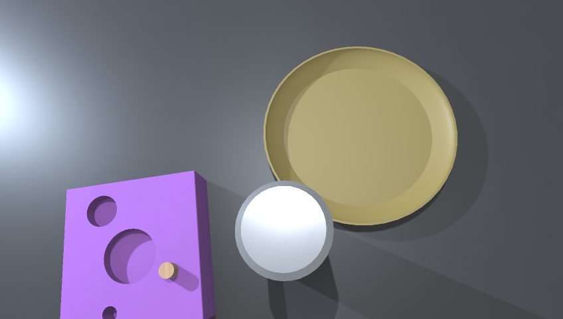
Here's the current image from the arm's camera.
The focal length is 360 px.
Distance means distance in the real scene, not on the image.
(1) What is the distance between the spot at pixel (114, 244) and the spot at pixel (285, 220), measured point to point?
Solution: 19 cm
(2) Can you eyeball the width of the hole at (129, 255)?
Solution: 4 cm
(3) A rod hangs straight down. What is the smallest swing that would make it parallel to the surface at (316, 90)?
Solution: 90 degrees
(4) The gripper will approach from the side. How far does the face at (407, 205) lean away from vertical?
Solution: 57 degrees
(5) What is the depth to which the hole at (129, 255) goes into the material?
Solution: 1 cm
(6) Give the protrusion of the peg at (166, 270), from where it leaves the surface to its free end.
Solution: 1 cm
